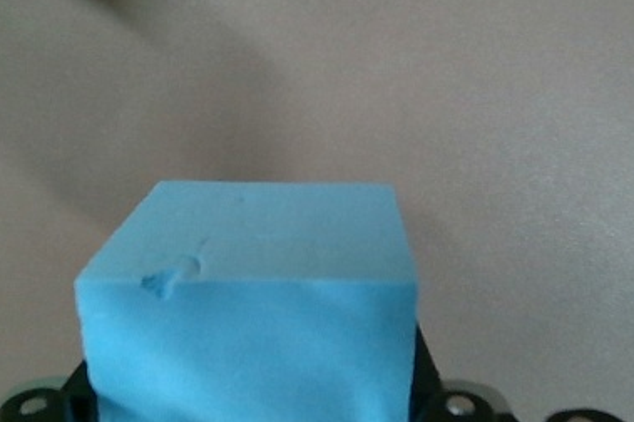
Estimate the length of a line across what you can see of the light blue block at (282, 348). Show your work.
True size ≈ 5.8 cm
Opposite edges: (86, 348), (414, 348)
Size in the image = 414 − 86 = 328 px
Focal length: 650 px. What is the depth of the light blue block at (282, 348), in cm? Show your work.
Distance = focal length × true size ÷ size in the image = 650 × 5.8 ÷ 328 = 11.5 cm
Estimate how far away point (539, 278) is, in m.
0.239
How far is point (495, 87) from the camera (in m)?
0.226
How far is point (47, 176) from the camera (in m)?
0.235
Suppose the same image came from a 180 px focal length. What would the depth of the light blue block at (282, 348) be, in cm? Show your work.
Distance = focal length × true size ÷ size in the image = 180 × 5.8 ÷ 328 = 3.2 cm
